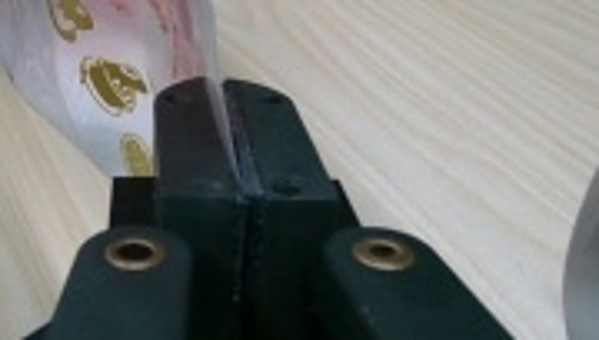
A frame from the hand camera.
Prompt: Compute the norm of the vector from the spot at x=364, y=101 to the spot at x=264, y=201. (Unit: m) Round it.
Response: I get 0.28 metres.

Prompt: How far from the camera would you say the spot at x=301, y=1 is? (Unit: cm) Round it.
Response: It's 41 centimetres away.

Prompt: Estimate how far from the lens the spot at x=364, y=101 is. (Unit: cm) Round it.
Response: The spot at x=364, y=101 sits about 36 centimetres away.

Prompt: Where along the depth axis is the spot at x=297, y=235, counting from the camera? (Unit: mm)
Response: About 83 millimetres.

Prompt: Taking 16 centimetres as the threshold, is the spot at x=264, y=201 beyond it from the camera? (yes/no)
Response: no

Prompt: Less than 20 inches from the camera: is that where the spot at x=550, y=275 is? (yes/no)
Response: yes

